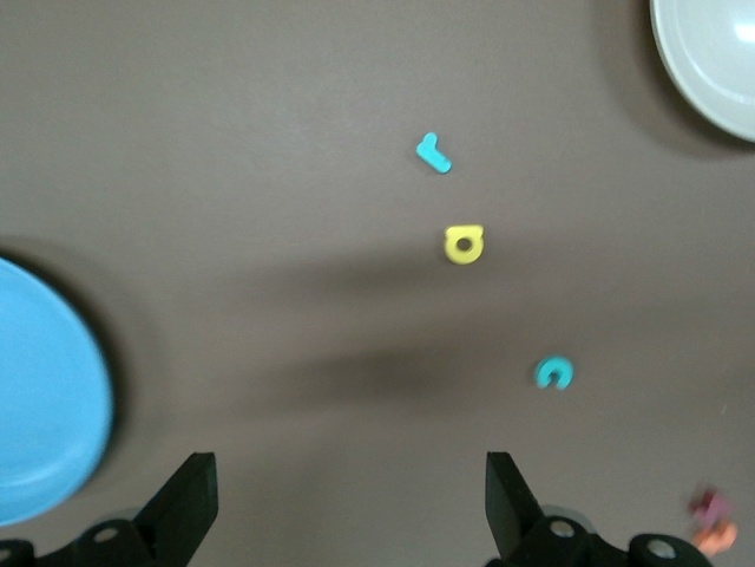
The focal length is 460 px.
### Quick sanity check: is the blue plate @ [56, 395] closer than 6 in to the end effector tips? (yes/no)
No

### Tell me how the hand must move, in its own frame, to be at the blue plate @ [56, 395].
Left 8.5 in, down 1.0 in and forward 5.9 in

